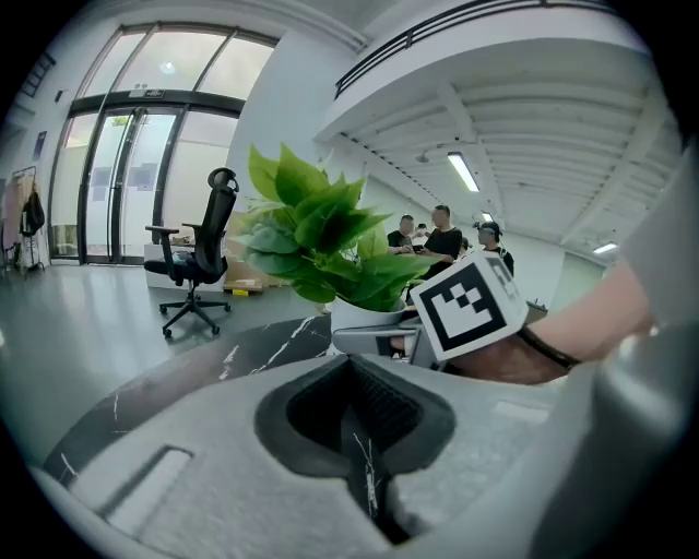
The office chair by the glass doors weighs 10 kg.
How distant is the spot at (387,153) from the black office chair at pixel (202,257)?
11.0 feet
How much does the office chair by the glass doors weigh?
The office chair by the glass doors weighs 10 kg.
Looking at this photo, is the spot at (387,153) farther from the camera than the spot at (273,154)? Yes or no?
yes
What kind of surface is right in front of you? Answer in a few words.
A black marble-patterned tabletop
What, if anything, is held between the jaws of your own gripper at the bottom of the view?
There is nothing held between my gripper's jaws.
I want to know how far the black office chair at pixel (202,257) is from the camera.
3.0 feet
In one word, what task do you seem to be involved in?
Manipulation
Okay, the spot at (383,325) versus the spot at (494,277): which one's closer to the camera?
the spot at (494,277)
